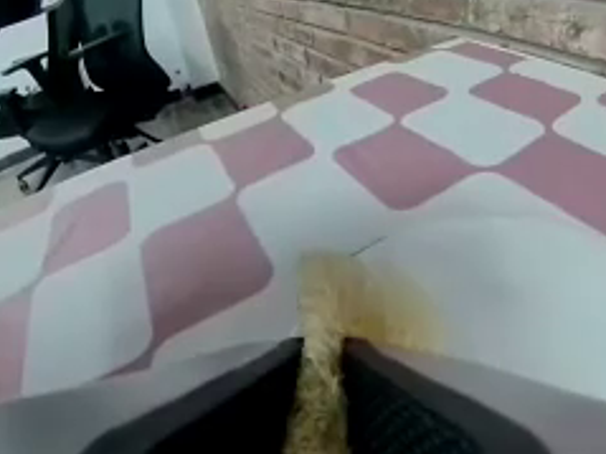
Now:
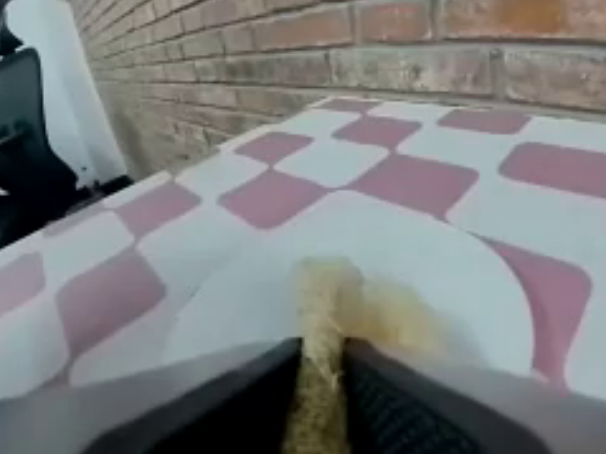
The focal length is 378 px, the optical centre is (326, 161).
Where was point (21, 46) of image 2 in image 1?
out of view
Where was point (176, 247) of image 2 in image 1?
[284, 209]
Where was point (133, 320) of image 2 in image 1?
[230, 304]
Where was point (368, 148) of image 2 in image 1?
[517, 118]
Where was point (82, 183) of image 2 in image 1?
[174, 86]
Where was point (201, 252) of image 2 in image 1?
[315, 223]
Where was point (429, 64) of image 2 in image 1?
[596, 25]
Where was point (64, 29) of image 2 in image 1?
out of view
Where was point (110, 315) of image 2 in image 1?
[202, 289]
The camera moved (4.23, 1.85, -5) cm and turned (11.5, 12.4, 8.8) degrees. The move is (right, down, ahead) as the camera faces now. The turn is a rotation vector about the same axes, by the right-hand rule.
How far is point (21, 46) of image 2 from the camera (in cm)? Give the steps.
In image 1: out of view, so can't triangulate
Depth by eye ≈ 135.6 cm
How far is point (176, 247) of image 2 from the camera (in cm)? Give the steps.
In image 1: (284, 209)
Lens distortion: too large to triangulate
Depth by eye ≈ 25.4 cm
